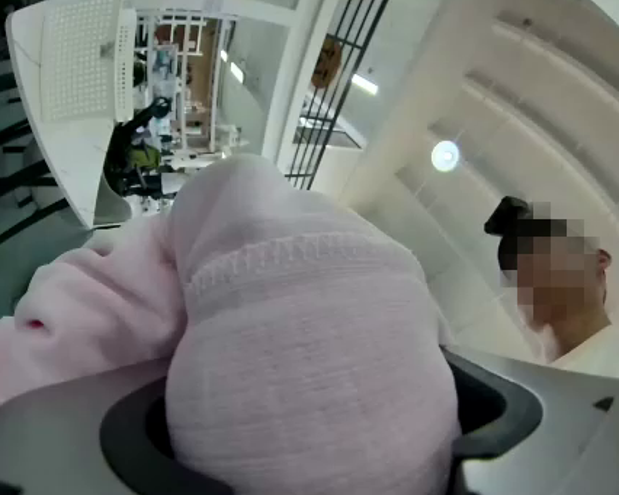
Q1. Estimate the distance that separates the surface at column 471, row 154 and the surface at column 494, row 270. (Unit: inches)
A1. 106 in.

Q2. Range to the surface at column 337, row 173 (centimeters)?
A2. 545 cm.

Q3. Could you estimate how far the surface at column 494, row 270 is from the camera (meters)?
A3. 3.88 m.

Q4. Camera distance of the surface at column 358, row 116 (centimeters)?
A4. 524 cm.

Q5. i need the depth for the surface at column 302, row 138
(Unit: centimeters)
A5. 400 cm.

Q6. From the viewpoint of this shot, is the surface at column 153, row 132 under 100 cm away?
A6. No.

